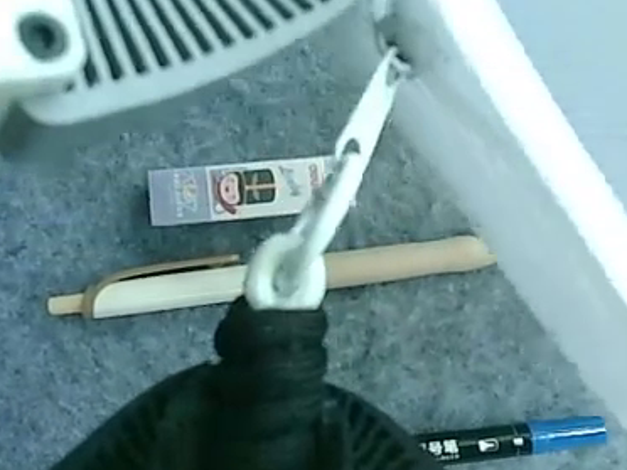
the beige pen at (391,263) depth:
23.3 centimeters.
viewer distance to the spot at (326,155):
23.8 centimeters.
the spot at (240,246) camera range:
23.8 centimeters.
shallower of the spot at (63,410) and the spot at (100,14):
The spot at (100,14).
